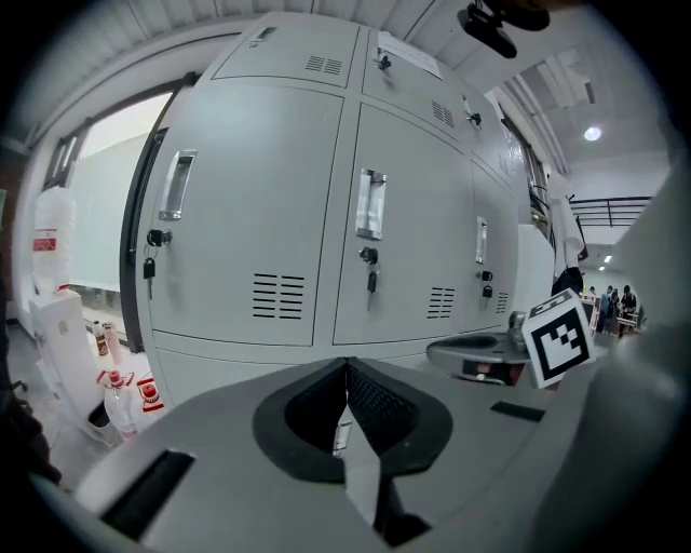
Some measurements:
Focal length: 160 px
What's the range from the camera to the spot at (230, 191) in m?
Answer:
~0.176 m
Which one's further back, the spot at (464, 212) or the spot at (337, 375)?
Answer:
the spot at (464, 212)
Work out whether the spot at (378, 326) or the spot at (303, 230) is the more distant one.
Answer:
the spot at (378, 326)
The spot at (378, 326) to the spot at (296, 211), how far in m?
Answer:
~0.213 m
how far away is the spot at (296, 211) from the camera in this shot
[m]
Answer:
~0.203 m
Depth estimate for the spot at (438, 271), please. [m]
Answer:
~0.280 m
